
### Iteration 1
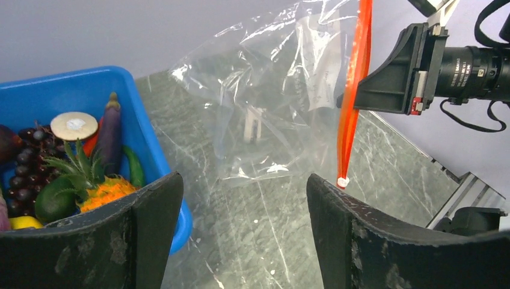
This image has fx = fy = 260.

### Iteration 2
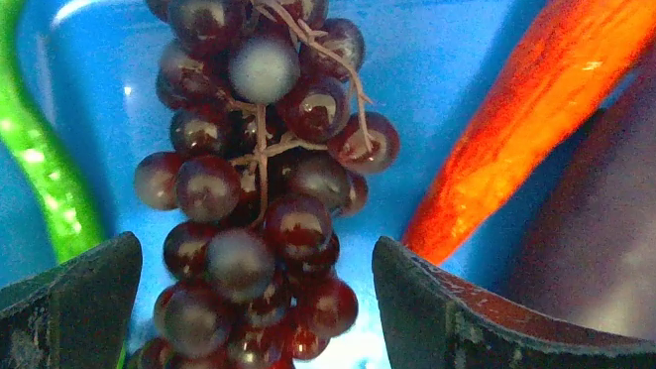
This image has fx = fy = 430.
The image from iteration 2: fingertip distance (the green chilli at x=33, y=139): 3.4 in
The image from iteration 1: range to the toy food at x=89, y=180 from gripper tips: 14.1 in
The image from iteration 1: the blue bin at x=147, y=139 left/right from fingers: left 6.7 in
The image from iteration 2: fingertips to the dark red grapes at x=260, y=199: 1.0 in
